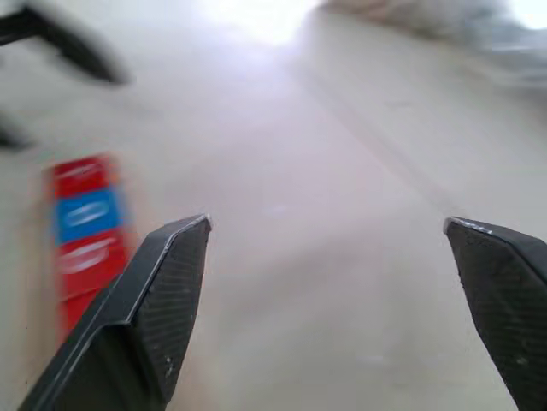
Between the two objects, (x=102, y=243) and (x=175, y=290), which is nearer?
(x=175, y=290)

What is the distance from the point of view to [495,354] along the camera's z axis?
74mm

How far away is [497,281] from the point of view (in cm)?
7.4

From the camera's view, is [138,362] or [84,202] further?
[84,202]

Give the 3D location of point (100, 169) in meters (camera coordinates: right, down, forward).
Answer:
(-0.097, -0.021, 0.193)

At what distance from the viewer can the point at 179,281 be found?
0.242 feet

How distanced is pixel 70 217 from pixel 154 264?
0.126 meters

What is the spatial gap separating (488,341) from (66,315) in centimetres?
14.5

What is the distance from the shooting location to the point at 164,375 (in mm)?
65

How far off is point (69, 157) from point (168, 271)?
180 millimetres

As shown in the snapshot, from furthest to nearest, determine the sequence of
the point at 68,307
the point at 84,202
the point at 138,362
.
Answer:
the point at 84,202
the point at 68,307
the point at 138,362

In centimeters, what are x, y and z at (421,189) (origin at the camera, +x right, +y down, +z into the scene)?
(9.6, -1.0, 21.1)

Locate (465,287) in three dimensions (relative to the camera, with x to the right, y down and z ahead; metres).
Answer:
(0.053, 0.022, 0.091)

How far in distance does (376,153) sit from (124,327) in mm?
212

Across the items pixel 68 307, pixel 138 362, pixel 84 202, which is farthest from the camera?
pixel 84 202

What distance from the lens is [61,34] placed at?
193 mm

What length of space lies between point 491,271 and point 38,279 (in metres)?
0.171

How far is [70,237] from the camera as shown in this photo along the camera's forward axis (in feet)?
0.521

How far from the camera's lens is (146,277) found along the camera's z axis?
0.063 m

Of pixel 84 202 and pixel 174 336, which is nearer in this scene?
pixel 174 336

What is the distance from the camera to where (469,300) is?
88 millimetres

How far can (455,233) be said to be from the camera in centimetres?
9.4

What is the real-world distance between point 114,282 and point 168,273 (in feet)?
0.033
